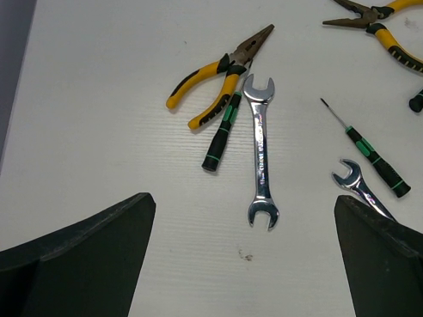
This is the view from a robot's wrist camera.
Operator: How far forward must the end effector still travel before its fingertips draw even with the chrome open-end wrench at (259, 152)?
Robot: ~6.7 inches.
